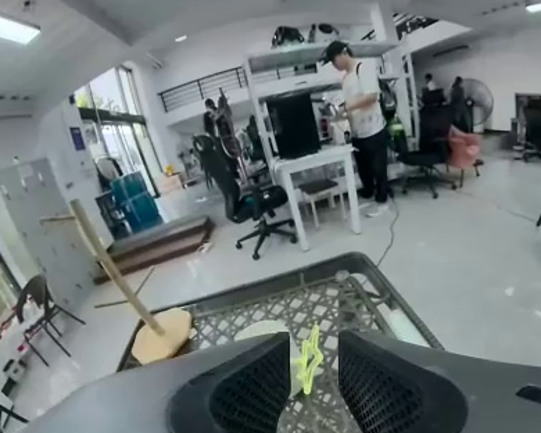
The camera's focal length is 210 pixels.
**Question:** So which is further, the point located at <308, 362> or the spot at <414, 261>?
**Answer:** the spot at <414, 261>

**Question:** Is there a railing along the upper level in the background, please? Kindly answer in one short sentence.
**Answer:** Yes, there is a dark railing along the upper level.

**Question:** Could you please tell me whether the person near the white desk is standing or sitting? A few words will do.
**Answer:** Standing upright

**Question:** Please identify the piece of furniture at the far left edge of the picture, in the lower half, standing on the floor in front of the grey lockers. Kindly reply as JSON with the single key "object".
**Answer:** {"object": "chair"}

